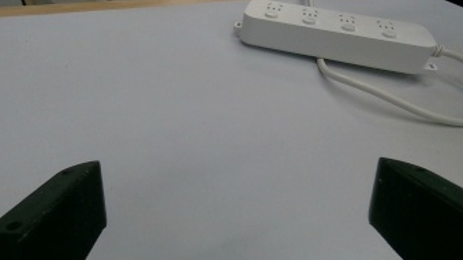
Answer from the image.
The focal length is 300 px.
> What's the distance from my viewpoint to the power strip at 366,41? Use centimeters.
about 31 centimeters
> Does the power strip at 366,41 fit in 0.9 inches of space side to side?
no
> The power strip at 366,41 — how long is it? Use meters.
about 0.20 meters
